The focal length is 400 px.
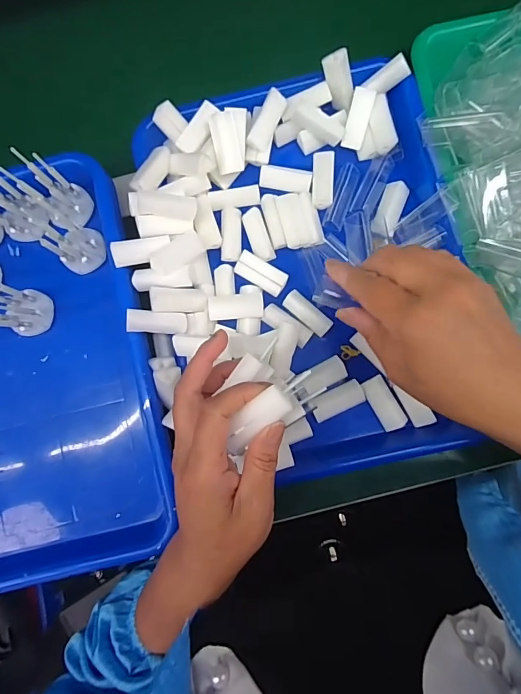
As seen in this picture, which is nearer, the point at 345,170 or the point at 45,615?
the point at 345,170

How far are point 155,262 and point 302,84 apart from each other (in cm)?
20.1

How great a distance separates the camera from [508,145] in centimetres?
32.1

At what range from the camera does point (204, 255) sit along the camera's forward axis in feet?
1.17

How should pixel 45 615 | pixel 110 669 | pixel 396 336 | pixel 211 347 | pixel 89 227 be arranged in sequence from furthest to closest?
pixel 45 615 → pixel 89 227 → pixel 110 669 → pixel 211 347 → pixel 396 336

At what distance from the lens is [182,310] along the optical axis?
0.33 metres

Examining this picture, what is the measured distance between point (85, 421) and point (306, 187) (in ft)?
0.92

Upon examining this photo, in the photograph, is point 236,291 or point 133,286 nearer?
point 133,286

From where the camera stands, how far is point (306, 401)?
34.2 centimetres

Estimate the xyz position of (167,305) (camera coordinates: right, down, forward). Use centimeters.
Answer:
(-7.5, -3.4, 32.6)

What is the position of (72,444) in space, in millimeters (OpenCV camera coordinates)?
(-163, 85, 351)

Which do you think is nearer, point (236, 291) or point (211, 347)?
point (211, 347)

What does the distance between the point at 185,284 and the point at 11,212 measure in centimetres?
15.4

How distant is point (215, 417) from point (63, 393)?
194 millimetres

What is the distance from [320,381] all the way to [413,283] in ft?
0.44

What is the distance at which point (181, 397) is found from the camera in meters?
0.25

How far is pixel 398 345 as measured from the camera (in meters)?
0.23

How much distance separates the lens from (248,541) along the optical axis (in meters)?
0.24

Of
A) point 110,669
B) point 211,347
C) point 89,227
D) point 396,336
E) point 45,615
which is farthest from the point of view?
point 45,615

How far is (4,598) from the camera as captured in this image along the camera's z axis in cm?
64.8

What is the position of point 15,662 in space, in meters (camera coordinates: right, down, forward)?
(-0.389, 0.500, 0.641)

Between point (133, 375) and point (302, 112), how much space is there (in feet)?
0.87

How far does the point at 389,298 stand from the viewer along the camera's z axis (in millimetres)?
230
